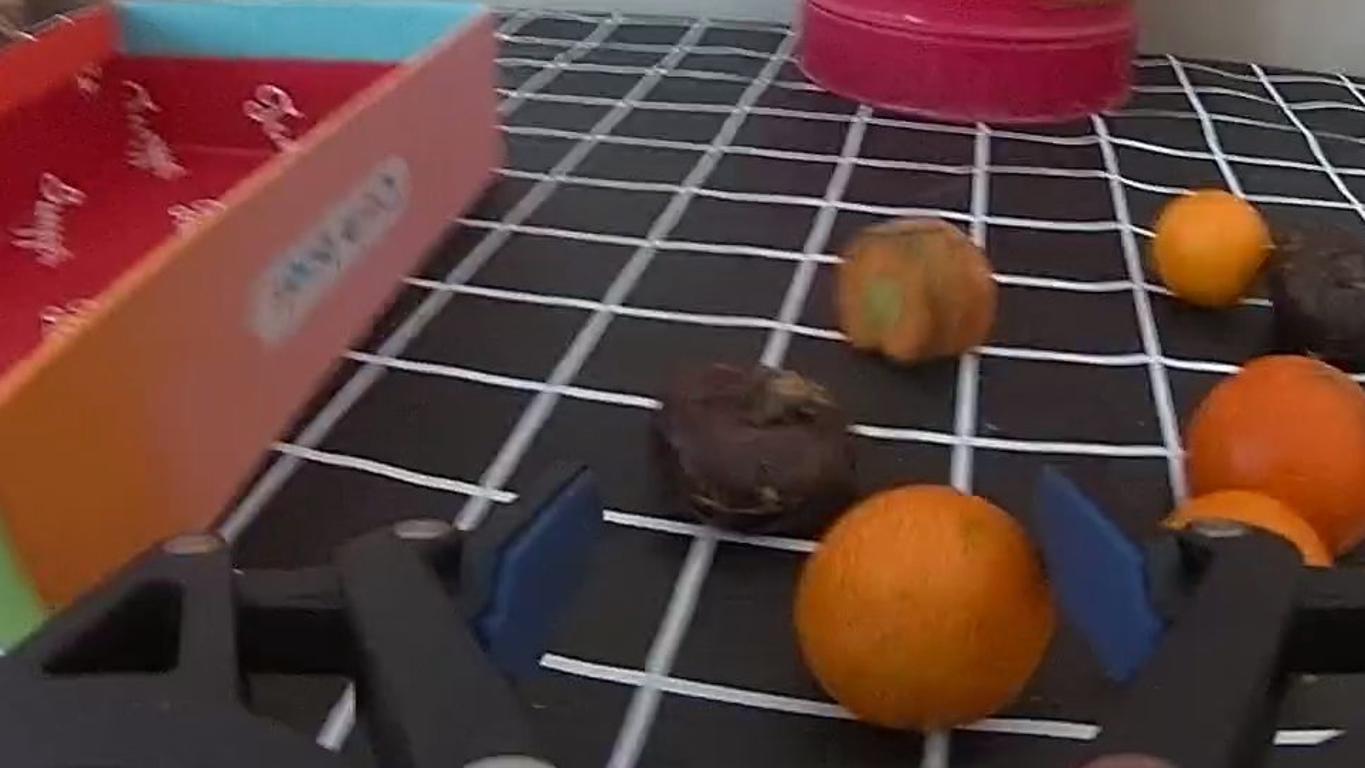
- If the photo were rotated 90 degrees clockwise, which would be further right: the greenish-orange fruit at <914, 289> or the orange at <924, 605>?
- The greenish-orange fruit
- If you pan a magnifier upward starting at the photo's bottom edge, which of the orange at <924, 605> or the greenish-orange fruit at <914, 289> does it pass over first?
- The orange
